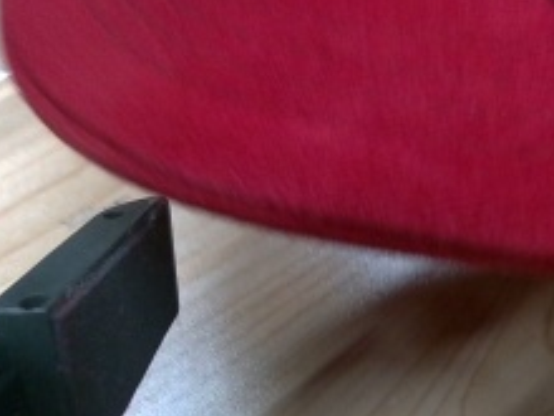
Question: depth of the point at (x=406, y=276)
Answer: 13.8 centimeters

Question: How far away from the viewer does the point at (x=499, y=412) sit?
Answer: 11.6 centimeters

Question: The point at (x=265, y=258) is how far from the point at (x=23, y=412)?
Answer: 8.3 centimeters

